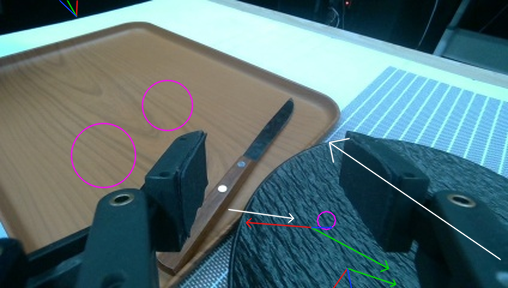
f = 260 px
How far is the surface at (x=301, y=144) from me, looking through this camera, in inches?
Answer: I'd say 9.1 in.
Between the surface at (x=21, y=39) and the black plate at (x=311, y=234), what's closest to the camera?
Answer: The closer one is the black plate at (x=311, y=234).
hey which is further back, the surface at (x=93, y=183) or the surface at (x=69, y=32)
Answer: The surface at (x=69, y=32).
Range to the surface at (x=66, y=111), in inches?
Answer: Maybe 10.5 in.
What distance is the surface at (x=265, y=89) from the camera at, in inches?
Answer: That's 11.7 in.
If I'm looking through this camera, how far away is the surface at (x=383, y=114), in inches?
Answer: Approximately 10.7 in.
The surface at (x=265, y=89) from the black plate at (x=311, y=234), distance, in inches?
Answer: 7.2 in
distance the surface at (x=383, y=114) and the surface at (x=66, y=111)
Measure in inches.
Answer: Approximately 13.0 in.
